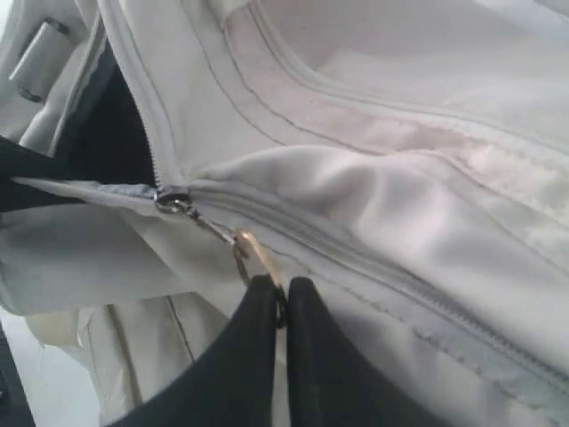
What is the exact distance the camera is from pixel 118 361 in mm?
324

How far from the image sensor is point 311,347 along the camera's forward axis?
0.082 meters

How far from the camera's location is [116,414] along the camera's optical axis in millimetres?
313

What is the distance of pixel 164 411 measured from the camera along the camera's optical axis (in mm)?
60

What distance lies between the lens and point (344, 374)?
0.242 feet

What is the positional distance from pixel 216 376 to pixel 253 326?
0.019m

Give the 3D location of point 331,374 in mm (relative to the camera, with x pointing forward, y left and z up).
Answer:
(73, -8, -30)

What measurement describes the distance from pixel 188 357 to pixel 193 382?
0.227 meters

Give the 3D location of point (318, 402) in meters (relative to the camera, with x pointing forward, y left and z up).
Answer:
(0.064, -0.005, -0.030)

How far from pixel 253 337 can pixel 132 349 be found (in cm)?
27.1

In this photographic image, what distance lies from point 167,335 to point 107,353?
0.072 meters

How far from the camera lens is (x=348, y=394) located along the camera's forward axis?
0.221 ft

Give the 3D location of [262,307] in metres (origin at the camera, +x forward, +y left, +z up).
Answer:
(0.096, 0.005, -0.025)

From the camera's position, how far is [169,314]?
296 millimetres

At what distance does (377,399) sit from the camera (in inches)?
2.61

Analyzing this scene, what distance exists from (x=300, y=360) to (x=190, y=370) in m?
0.021

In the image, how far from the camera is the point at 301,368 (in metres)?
0.080
